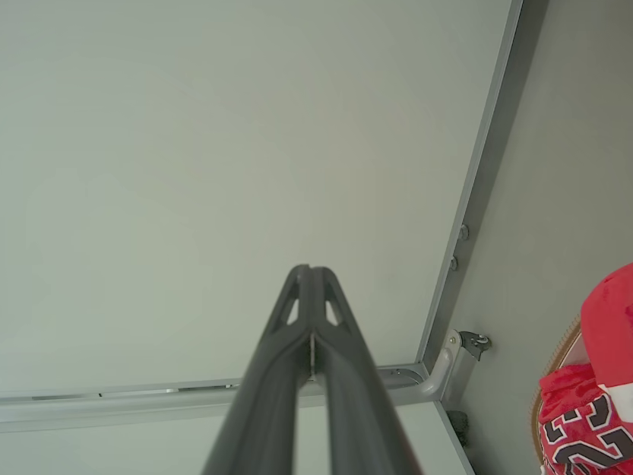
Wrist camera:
Which is closer to the camera if you compare the point at (603, 424) and the point at (14, 131)?
A. the point at (603, 424) B. the point at (14, 131)
A
Which has the larger distance to the camera, the point at (251, 156) or the point at (23, 417)?
A. the point at (23, 417) B. the point at (251, 156)
A
At what distance from the camera does the point at (14, 318) appear?
A. 78.1 centimeters B. 38.8 centimeters
A
I'd like to know which is nearer the camera: the point at (486, 340) or the point at (606, 232).
A. the point at (606, 232) B. the point at (486, 340)
A
